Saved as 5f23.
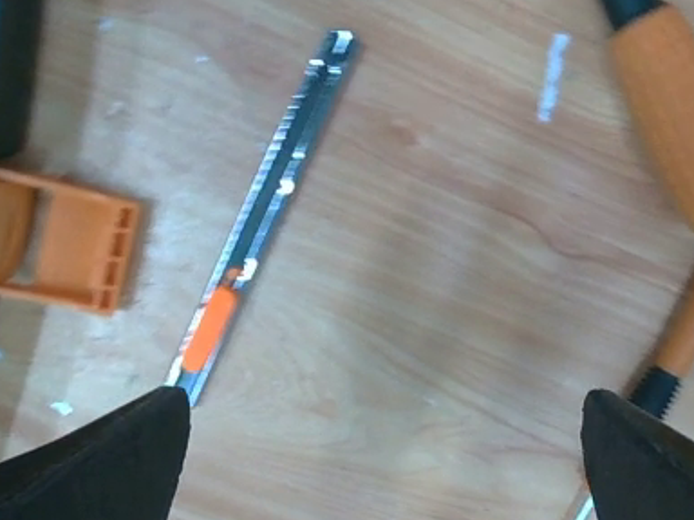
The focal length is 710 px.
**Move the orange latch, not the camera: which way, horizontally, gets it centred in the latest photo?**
right

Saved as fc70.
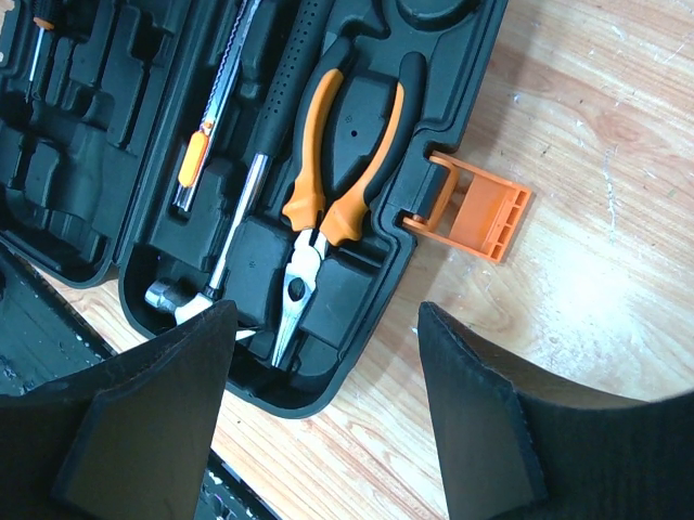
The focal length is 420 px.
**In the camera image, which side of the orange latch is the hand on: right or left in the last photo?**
left

